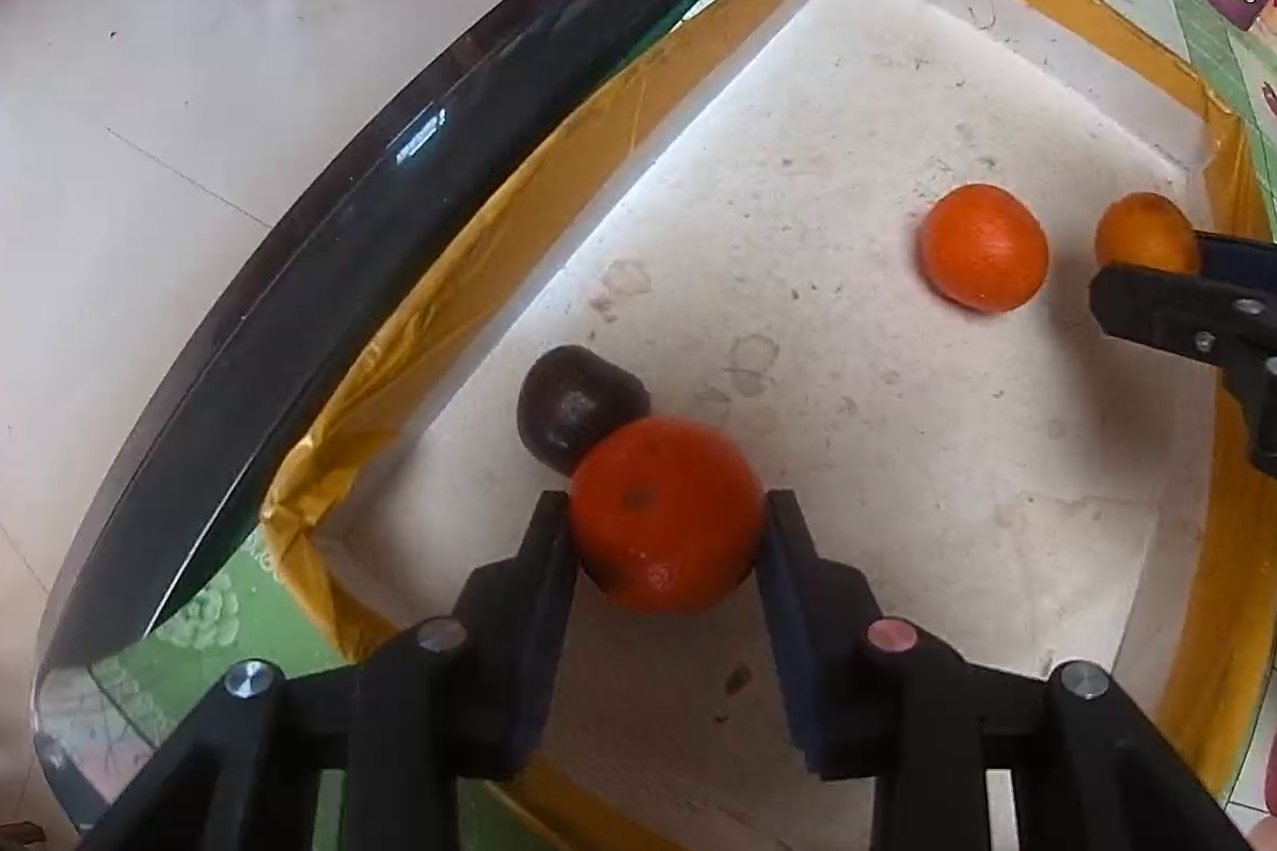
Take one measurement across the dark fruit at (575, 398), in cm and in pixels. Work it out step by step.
True size ≈ 2.5 cm
Endpoints: (521, 441), (618, 366)
Size in pixels = √((618 − 521)² + (441 − 366)²) = 123 px
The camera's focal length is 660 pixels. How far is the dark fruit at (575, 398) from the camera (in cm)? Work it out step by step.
Distance = focal length × true size ÷ size in pixels = 660 × 2.5 ÷ 123 = 13.4 cm
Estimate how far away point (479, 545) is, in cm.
13.0
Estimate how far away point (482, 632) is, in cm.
7.9
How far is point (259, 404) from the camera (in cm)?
13.6
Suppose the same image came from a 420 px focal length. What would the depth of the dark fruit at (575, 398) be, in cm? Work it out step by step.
Distance = focal length × true size ÷ size in pixels = 420 × 2.5 ÷ 123 = 8.5 cm
